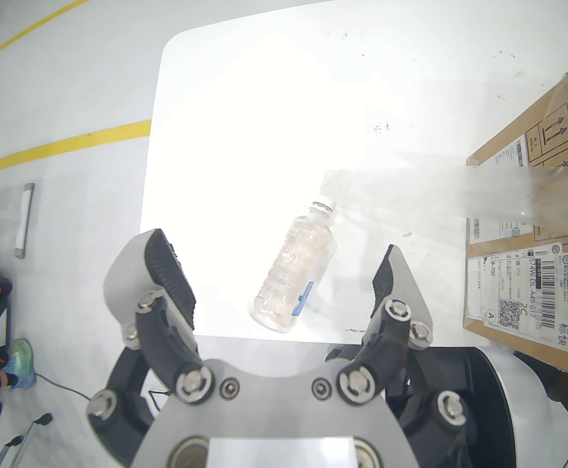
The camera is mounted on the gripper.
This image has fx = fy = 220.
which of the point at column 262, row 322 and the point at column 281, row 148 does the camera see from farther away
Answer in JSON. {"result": "point at column 281, row 148"}
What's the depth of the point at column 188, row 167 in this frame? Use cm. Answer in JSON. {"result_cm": 37.4}
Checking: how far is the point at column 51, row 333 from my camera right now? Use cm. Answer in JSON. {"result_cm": 104.5}
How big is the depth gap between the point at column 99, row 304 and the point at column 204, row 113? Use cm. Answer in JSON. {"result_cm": 63.9}
